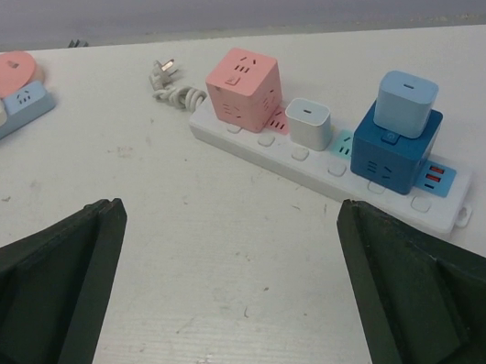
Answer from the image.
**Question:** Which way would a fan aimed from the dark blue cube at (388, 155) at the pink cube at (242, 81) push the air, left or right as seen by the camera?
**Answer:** Left

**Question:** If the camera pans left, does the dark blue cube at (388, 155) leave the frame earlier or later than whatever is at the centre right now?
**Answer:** Earlier

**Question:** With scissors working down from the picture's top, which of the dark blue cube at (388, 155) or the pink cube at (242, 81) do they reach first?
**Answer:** The pink cube

